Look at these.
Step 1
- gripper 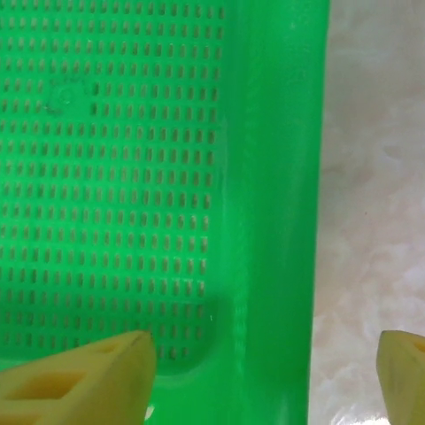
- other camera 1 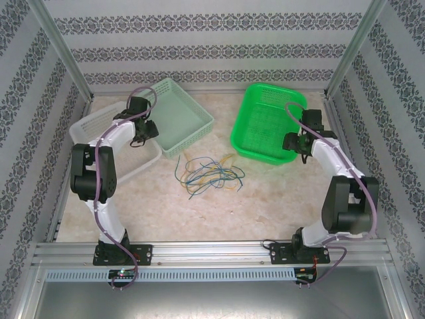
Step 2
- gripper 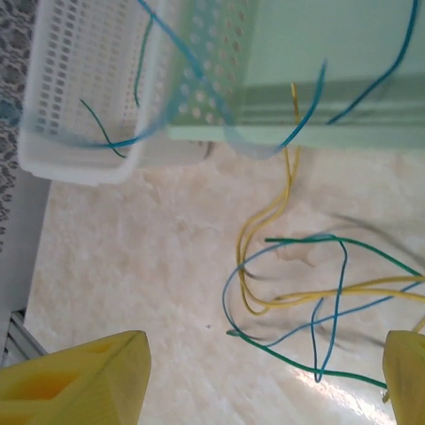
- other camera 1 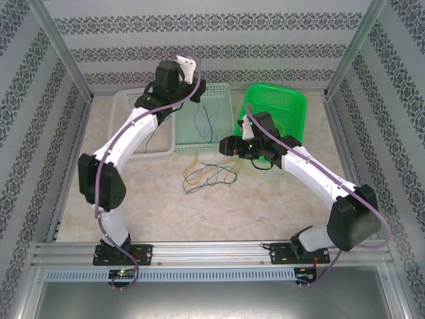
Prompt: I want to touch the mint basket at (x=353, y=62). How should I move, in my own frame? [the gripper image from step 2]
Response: Move 7.1 cm right, 6.3 cm up and 23.2 cm forward.

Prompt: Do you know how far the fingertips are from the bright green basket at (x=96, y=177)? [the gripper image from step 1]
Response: 14.5 cm in a straight line.

